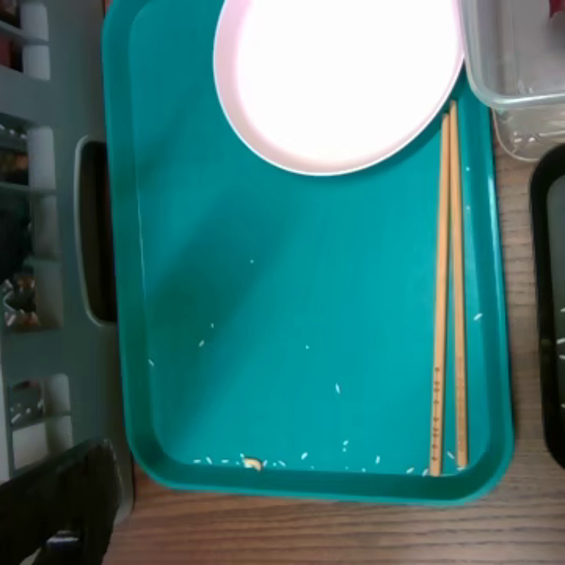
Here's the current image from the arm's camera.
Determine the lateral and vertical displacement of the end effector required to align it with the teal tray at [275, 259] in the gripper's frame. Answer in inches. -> left by 2.5in, down by 2.8in
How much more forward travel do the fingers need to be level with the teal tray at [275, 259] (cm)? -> approx. 27.9cm
